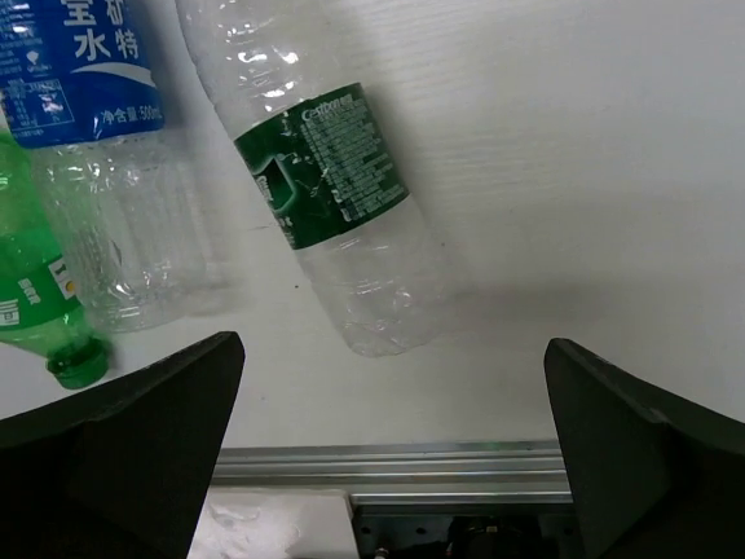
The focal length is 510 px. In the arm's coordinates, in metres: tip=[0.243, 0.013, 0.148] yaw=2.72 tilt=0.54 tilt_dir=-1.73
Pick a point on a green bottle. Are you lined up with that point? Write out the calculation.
Green bottle: at (42, 312)
Going straight down, the gripper lands at: (441, 231)
Gap right in the picture ≈ -0.216 m
Gap up in the picture ≈ -0.044 m
Picture right, in the arm's axes = (cos(yaw), sin(yaw)) = (cos(2.72), sin(2.72)) = (-0.912, 0.409)
Picture up, in the arm's axes = (-sin(yaw), cos(yaw)) = (-0.409, -0.912)
Move = gap right · picture right + gap up · picture up = -0.216 · (-0.912, 0.409) + (-0.044) · (-0.409, -0.912) = (0.215, -0.048) m
New position = tip + move = (0.243, 0.013) + (0.215, -0.048) = (0.458, -0.035) m
Distance to move = √(0.215² + (-0.048)²) = 0.220 m
Lined up (within 0.02 m)? 0.220 ≥ 0.02, so no
